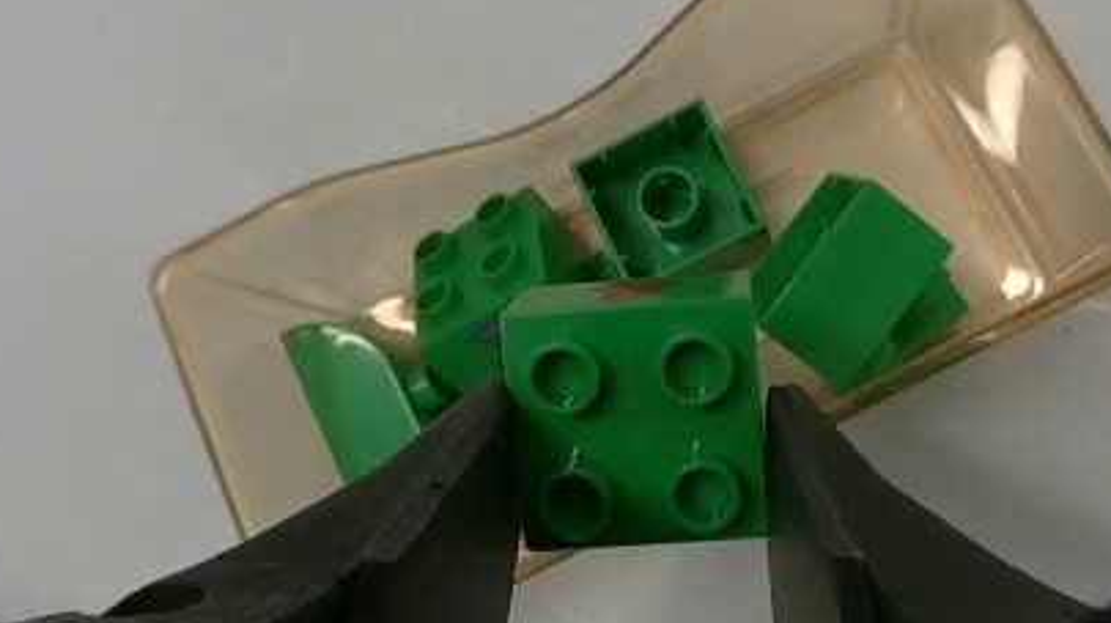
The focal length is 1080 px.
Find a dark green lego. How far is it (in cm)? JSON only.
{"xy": [640, 399], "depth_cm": 13.3}
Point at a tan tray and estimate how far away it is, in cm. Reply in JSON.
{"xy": [881, 86], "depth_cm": 24.3}
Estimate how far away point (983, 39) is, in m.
0.241
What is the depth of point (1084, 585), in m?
0.219
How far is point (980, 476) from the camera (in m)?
0.226
